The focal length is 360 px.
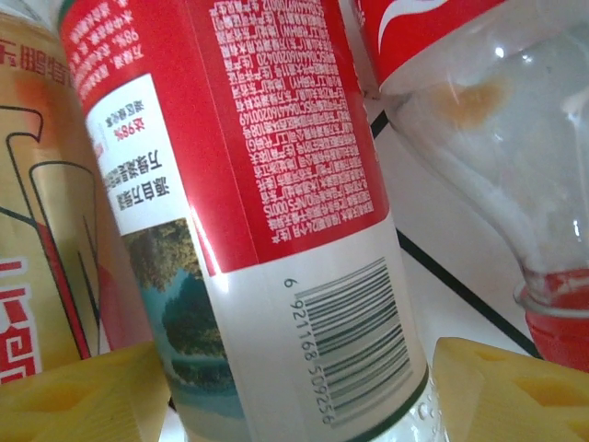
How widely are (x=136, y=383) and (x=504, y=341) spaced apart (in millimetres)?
115

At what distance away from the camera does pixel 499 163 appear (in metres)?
0.12

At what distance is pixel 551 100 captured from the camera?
113 millimetres

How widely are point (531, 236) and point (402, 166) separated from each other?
0.05 m

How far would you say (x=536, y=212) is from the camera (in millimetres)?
117

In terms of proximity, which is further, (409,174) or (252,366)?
(409,174)

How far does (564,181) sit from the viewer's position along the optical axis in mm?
115

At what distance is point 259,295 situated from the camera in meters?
0.06

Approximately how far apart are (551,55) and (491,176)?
0.04 meters

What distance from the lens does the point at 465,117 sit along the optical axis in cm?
11.6

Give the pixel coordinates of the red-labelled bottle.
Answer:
(276, 184)

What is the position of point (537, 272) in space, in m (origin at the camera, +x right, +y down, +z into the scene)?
(0.080, 0.016, 0.118)

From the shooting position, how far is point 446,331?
124 millimetres

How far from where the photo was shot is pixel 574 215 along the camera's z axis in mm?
116

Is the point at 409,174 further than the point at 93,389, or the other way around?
the point at 409,174

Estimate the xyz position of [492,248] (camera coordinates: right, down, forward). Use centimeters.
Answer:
(6.6, 0.8, 11.9)

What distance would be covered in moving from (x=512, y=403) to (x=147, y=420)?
73mm

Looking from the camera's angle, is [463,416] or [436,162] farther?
[436,162]

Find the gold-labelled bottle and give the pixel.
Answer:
(46, 230)
